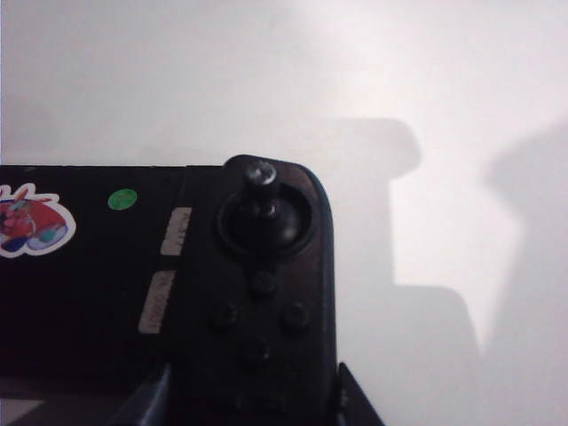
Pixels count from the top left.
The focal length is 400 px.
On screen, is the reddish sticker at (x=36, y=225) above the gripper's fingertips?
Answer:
yes
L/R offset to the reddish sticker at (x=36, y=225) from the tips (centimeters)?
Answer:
left 8
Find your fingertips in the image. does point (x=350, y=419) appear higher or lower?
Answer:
lower
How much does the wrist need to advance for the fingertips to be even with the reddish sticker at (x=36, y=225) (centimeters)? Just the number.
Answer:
5
